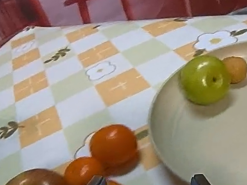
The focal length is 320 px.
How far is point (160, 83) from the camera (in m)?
0.364
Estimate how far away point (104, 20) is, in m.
0.940
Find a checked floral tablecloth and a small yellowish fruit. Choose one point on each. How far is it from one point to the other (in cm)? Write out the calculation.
Checked floral tablecloth: at (61, 82), depth ≈ 42.9 cm
Small yellowish fruit: at (235, 70), depth ≈ 30.1 cm
Gap in the image plane ≈ 20.5 cm
Depth gap = 42.9 − 30.1 = 12.8 cm
Total distance = √(gap in the image plane² + depth gap²) = √(20.5² + 12.8²) = 24.2 cm
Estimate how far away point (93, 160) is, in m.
0.262
